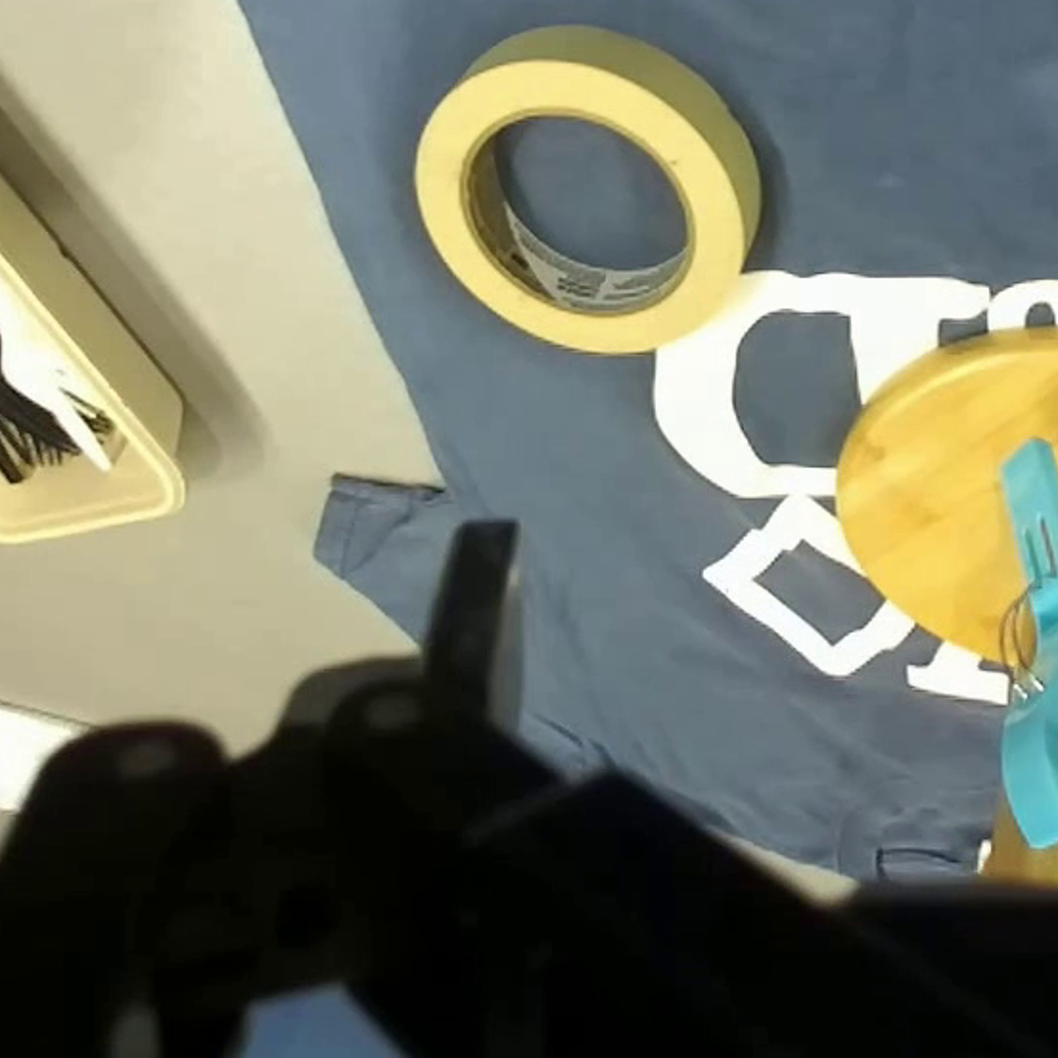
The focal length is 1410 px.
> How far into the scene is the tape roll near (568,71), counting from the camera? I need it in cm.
43 cm
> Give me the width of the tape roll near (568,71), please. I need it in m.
0.11 m
